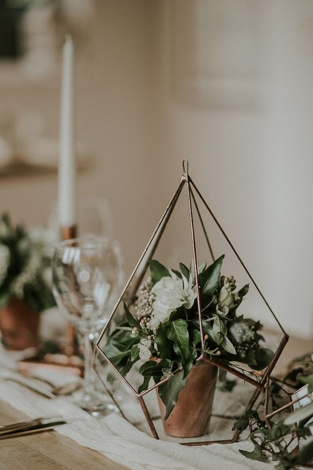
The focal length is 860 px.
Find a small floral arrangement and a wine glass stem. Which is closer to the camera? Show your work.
Small floral arrangement: at (180, 327), depth ≈ 80.2 cm
Wine glass stem: at (87, 365), depth ≈ 97.4 cm
Depths: 80.2 < 97.4
Closer to the camera: small floral arrangement
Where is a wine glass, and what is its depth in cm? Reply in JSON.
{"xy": [88, 297], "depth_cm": 97.3}
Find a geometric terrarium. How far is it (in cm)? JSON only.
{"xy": [190, 325], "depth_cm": 81.6}
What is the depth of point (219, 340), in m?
0.80
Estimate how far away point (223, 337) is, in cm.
80.3
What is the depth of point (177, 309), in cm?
81.3
